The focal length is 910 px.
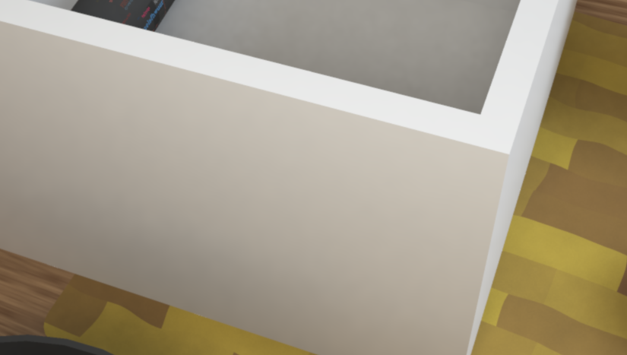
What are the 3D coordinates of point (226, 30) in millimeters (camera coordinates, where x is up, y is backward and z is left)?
(104, -643, 62)

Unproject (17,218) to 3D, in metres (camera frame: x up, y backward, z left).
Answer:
(-0.023, -0.503, 0.163)

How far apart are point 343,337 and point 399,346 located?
0.032 meters

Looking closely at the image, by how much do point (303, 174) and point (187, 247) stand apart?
0.116 meters

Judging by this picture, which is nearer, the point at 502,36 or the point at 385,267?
the point at 385,267

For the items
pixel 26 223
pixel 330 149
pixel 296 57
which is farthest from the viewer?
pixel 296 57

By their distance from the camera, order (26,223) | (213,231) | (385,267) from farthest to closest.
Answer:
(26,223) → (213,231) → (385,267)

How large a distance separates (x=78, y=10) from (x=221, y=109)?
0.283 metres

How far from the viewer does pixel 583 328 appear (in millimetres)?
503

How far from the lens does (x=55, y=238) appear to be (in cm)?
50.5

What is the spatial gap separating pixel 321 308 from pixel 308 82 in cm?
16.1

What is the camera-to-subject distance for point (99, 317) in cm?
52.1

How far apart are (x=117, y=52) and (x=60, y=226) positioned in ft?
0.591

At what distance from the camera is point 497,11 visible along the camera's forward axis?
2.101 ft

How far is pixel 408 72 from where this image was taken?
0.612 meters

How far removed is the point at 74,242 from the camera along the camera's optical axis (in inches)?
19.67

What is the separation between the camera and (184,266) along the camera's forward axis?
0.472 metres

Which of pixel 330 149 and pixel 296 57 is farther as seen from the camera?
pixel 296 57

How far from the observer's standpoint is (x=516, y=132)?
12.14 inches

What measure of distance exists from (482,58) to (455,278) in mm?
271

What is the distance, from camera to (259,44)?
2.077 ft

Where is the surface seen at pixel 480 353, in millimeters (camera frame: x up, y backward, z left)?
(-96, -497, -91)
